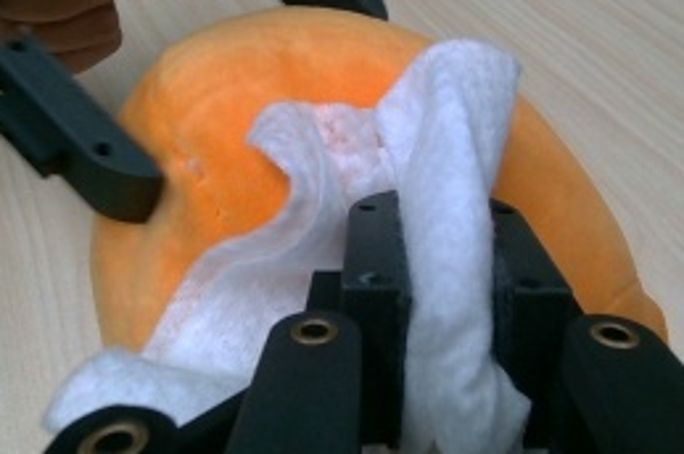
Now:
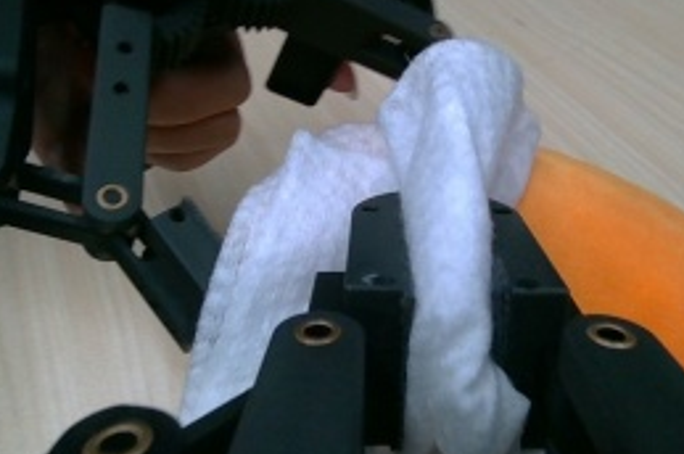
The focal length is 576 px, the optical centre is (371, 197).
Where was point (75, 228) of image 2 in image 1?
moved
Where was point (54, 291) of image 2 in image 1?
out of view
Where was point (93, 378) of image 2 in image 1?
out of view
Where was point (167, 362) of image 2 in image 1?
[71, 249]
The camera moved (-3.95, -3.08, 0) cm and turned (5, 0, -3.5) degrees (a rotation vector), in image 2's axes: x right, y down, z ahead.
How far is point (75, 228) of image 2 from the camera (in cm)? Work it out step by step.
In image 1: it moved, so can't triangulate
Depth by eye ≈ 11.7 cm
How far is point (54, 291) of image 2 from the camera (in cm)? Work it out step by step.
In image 1: out of view, so can't triangulate
Depth by eye ≈ 23.7 cm
